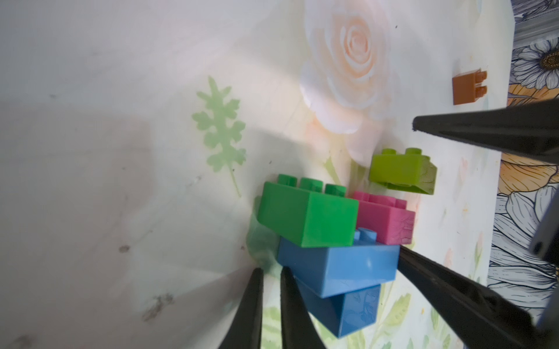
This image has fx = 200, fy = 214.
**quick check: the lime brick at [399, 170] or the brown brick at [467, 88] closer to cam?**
the lime brick

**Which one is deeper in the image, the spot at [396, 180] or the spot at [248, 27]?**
the spot at [396, 180]

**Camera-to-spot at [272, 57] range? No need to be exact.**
10 cm

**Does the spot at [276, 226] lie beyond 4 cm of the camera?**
yes

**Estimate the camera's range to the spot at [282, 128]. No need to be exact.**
10 cm

